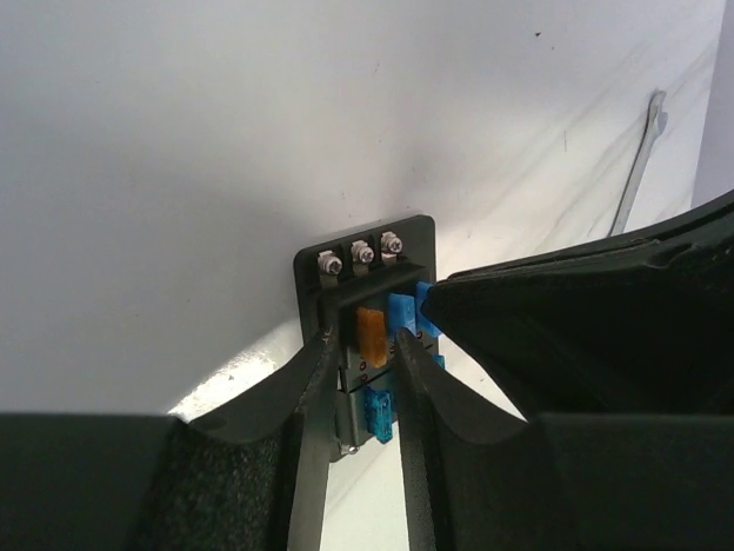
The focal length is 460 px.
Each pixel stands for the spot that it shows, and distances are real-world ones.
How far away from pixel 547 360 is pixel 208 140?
0.371 feet

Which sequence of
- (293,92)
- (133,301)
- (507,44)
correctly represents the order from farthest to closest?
(507,44), (293,92), (133,301)

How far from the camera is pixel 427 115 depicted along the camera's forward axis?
188 mm

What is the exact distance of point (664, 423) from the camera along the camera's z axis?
3.4 cm

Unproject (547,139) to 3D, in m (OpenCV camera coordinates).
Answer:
(0.103, -0.077, 0.261)

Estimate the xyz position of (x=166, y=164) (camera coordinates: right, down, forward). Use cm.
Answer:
(-5.3, -2.9, 12.0)

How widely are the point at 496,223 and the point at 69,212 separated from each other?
191 mm

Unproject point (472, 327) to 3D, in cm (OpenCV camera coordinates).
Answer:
(3.4, 1.7, 14.8)

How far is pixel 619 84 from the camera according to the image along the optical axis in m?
0.32

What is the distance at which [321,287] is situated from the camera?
15.6 cm

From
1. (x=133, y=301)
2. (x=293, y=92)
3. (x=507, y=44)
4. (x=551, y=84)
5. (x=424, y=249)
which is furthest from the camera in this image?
(x=551, y=84)

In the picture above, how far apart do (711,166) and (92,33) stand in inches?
24.53

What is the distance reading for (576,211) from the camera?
0.31 meters

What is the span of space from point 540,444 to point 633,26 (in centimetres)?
38.3

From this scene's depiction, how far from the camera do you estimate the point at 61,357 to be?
4.38 inches

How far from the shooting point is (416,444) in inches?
3.41

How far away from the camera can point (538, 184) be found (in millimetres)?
263

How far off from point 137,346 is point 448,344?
0.15 meters

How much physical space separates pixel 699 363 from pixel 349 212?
0.11m

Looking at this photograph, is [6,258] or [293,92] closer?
[6,258]

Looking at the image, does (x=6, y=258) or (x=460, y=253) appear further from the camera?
(x=460, y=253)

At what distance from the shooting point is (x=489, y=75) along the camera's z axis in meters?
0.21
